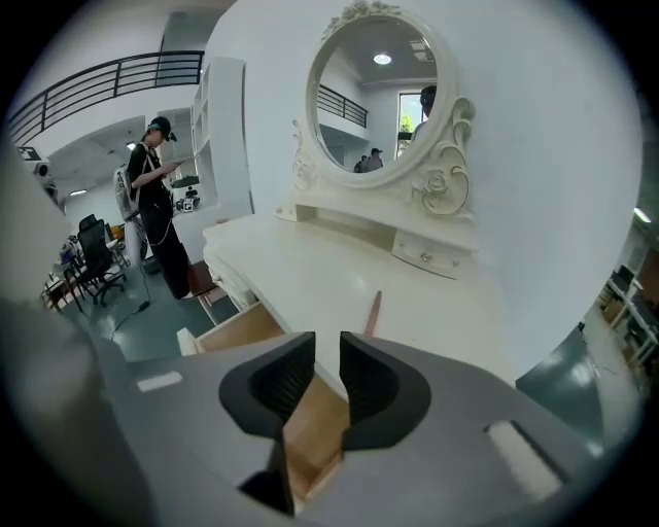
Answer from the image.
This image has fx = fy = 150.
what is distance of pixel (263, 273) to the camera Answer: 34.9 cm
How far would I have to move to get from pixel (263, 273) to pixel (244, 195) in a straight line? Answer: 115.6 cm
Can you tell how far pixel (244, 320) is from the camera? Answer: 31.3 cm
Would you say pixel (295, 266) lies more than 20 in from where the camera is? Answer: no
